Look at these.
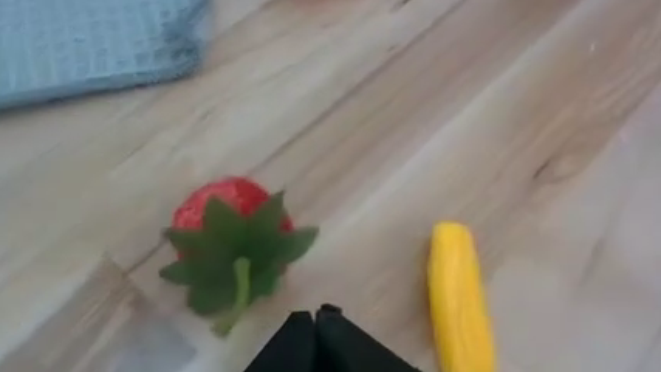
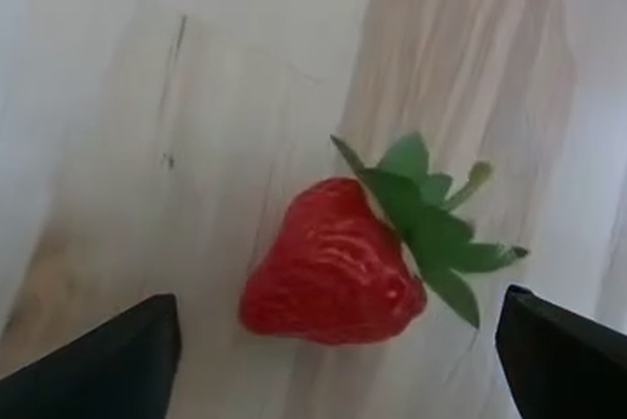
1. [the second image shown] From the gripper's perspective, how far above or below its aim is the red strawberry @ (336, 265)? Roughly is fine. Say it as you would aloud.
one centimetre up
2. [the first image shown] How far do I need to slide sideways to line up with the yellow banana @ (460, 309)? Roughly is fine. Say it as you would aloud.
four centimetres to the right
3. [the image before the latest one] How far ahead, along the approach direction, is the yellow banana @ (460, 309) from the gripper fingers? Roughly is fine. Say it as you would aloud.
two centimetres
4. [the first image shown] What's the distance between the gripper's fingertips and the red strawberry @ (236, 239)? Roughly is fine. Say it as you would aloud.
three centimetres
